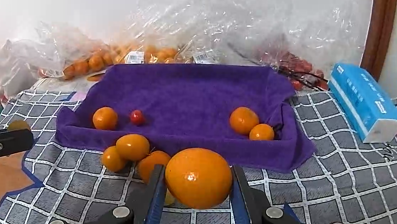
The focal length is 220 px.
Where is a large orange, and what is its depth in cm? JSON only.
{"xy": [198, 178], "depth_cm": 9.7}
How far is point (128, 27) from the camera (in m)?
0.468
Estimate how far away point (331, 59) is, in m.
0.446
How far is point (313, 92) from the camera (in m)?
0.379
